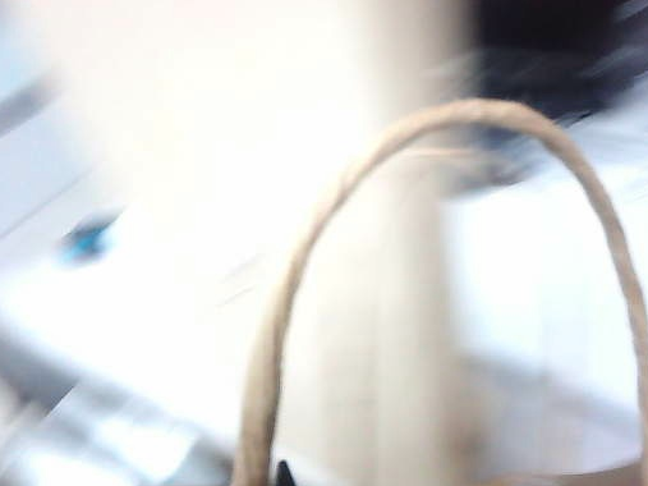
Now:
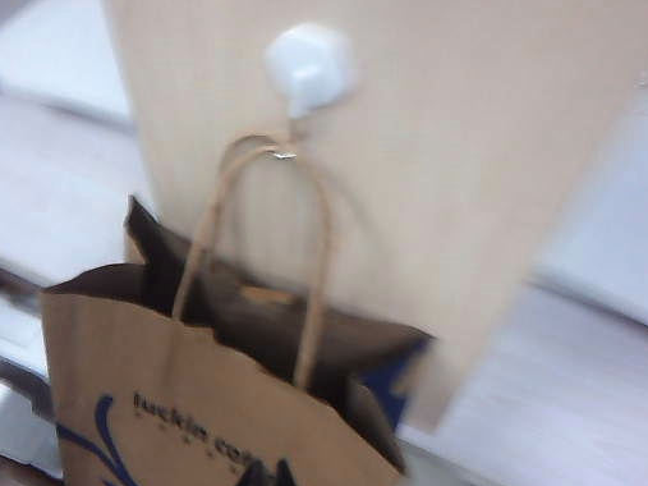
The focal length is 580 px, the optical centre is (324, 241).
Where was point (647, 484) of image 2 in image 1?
out of view
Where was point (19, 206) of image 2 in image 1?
[135, 340]
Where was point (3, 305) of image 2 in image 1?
[138, 423]
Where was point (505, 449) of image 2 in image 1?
out of view
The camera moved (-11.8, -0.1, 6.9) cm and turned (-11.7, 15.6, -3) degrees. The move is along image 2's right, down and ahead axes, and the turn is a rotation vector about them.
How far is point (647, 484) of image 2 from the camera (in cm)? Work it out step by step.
In image 1: out of view, so can't triangulate
Estimated depth ≈ 40.2 cm
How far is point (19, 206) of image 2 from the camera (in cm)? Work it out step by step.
In image 1: (135, 340)
Lens distortion: small
With the camera's turn undone = (135, 340) rotated by (11.7, -15.6, 3) degrees = (-61, 210)
Shift in x = -61 - 19 = -80 px
Pixels from centre = -61 - 324 = -385 px
Depth = (focal length * move right - pixels from centre * move ahead) / shift = (580 * (-11.8) - (-385) * 6.9) / (-80) = (-6844 - (-2656.5)) / (-80) = -4187.5 / (-80) = 52.3 cm
